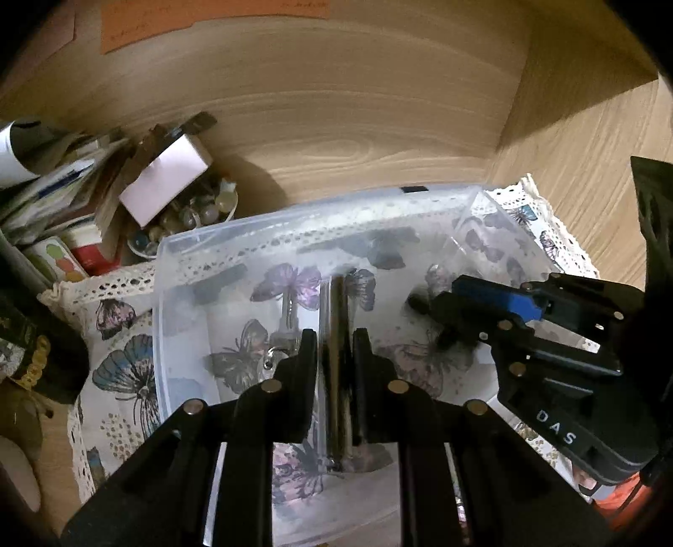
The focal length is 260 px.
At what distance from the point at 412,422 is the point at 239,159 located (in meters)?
0.263

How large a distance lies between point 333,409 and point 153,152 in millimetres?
197

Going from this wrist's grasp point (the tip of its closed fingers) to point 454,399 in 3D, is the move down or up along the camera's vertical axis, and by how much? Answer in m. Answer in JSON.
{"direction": "down", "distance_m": 0.056}

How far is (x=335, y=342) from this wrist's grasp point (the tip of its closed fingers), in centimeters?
2.0

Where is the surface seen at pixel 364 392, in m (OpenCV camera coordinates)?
(0.009, 0.040, 0.078)

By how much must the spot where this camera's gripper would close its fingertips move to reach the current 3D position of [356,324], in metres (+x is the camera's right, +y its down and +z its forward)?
(0.015, 0.004, 0.057)

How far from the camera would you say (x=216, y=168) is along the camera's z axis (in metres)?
0.230

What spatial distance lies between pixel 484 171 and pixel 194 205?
444 mm

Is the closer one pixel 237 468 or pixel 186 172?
pixel 237 468

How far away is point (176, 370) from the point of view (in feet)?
0.471

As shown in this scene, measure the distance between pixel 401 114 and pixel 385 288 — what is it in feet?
0.685

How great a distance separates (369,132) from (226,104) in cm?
16.2

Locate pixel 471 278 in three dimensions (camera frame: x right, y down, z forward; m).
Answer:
(0.081, 0.004, 0.140)

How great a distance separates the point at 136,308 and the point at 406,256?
24.0 cm

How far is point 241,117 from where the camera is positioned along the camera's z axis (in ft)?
0.661

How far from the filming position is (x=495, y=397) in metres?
0.154

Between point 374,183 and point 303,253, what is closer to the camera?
point 303,253

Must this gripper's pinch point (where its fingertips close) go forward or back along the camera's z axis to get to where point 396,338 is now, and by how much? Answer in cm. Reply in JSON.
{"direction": "forward", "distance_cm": 5.3}

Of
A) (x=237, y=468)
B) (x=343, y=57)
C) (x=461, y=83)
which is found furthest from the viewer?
(x=461, y=83)

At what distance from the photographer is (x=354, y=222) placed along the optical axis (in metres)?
0.252

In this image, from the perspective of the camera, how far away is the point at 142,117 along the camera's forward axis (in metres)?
0.152

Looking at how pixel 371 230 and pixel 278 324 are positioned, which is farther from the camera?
pixel 371 230

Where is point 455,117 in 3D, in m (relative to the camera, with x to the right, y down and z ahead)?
(0.163, -0.212, 0.280)

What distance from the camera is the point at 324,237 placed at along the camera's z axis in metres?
0.237

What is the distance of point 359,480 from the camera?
0.383ft

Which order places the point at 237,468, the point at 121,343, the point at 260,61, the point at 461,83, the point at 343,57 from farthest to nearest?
the point at 461,83 → the point at 343,57 → the point at 260,61 → the point at 121,343 → the point at 237,468

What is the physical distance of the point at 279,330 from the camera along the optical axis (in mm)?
177
